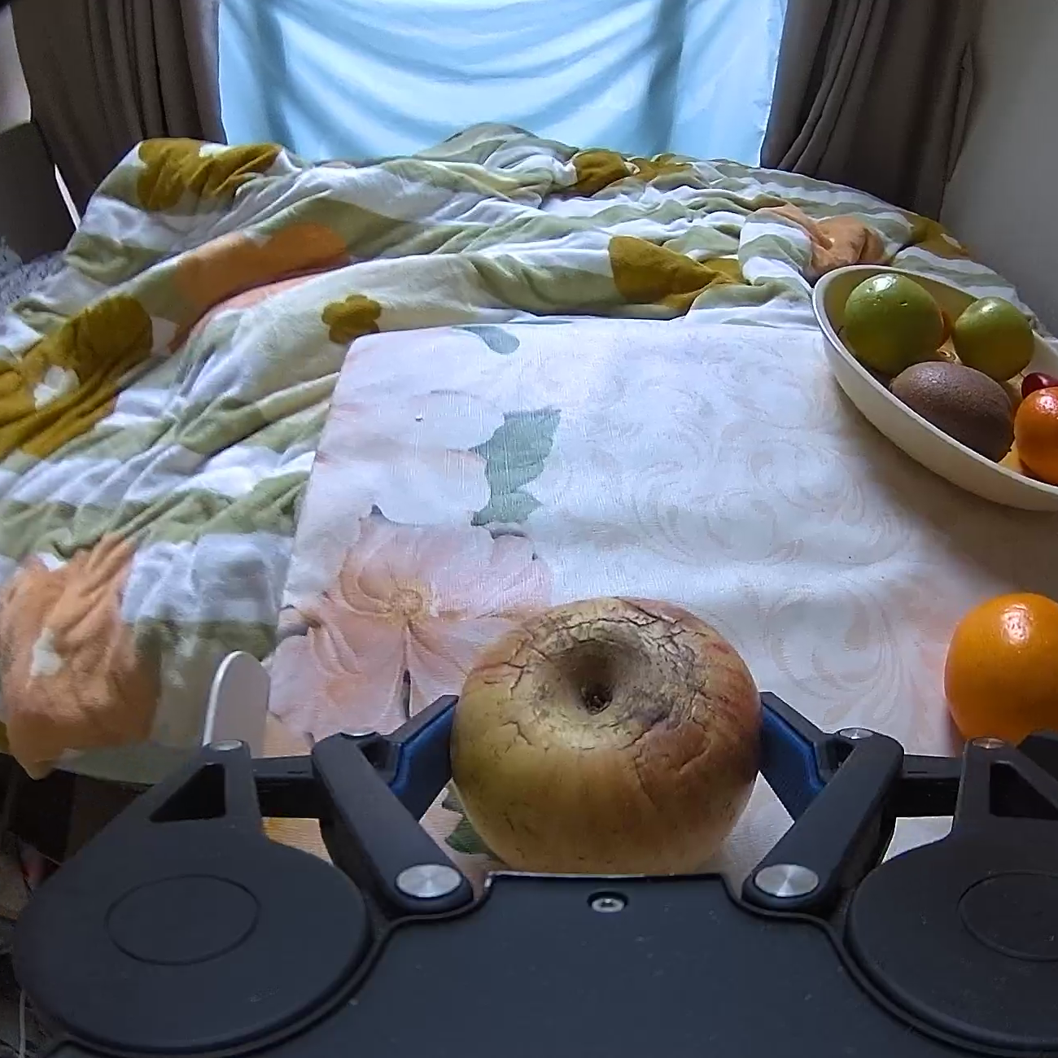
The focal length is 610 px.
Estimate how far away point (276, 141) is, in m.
0.986
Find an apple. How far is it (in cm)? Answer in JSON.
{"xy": [605, 744], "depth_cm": 10.6}
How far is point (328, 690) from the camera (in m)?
0.167
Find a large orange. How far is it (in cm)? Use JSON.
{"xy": [1021, 662], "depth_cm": 14.6}
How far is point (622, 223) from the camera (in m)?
0.795
